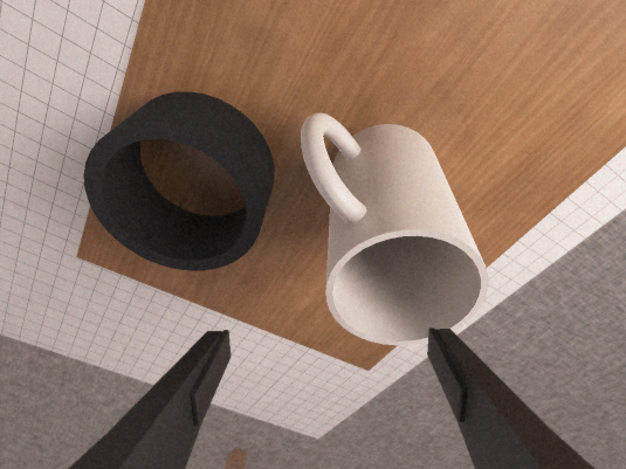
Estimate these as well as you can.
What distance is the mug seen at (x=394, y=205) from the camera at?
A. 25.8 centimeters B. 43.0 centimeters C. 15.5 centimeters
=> C
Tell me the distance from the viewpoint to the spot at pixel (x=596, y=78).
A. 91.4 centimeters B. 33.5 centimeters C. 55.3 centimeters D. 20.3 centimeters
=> D
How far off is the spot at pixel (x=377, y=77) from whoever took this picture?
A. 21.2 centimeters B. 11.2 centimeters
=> A
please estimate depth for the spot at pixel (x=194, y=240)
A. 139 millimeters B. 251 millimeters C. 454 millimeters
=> B
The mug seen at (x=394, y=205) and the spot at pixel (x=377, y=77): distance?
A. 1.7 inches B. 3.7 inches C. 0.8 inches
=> B
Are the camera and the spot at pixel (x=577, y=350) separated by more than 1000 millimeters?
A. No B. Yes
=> B
